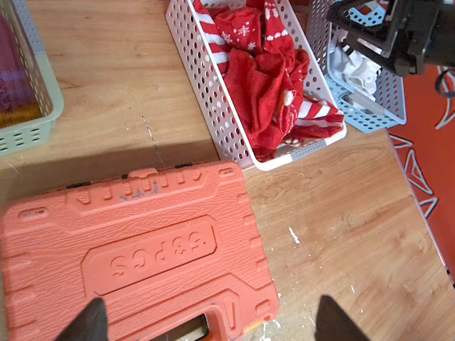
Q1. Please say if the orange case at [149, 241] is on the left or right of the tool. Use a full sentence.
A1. To grasp the orange case at [149, 241], the jaws have to slide left.

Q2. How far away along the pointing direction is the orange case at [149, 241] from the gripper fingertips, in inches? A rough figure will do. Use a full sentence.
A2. Along the tool axis, the orange case at [149, 241] sits beyond the tool tip by 6 inches.

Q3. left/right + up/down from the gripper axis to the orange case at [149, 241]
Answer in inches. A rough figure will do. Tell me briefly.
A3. Go 2 inches to the left and 5 inches down.

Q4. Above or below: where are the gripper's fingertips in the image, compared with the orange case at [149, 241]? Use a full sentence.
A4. In the image, the gripper's fingertips are below the orange case at [149, 241].

